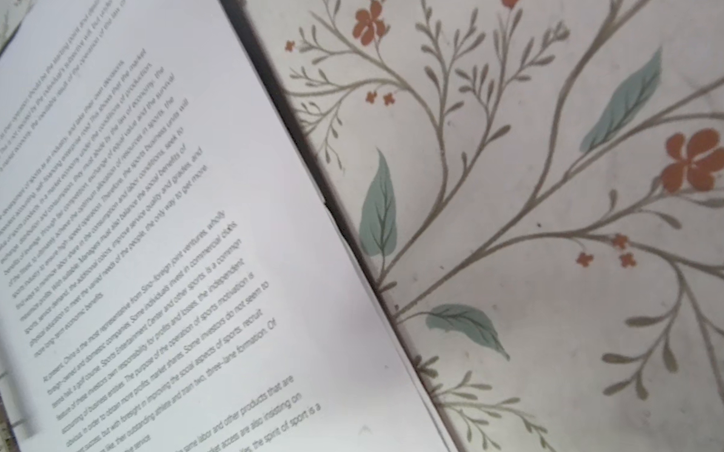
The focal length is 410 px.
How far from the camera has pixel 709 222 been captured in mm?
90

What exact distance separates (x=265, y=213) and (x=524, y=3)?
0.349 ft

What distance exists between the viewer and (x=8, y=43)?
245mm

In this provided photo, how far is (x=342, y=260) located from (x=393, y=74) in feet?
0.196

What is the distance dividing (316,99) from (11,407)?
221mm

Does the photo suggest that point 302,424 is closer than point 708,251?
No

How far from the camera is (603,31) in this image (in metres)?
0.107

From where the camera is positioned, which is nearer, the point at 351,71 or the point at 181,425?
the point at 351,71

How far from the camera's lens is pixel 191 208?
174mm

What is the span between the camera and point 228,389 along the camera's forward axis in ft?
0.526

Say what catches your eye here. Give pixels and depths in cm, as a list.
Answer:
- files [159,289]: 18.2 cm

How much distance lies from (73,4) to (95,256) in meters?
0.109

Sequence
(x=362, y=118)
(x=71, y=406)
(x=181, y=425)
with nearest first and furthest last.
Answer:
(x=362, y=118) → (x=181, y=425) → (x=71, y=406)

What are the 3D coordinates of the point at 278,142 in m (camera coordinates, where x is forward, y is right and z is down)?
(0.157, -0.029, -0.028)

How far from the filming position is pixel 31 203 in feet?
0.750

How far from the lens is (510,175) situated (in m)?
0.116

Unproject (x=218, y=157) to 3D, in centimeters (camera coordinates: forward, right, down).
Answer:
(16.9, -5.3, -2.4)

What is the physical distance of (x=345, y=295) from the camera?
0.139 m
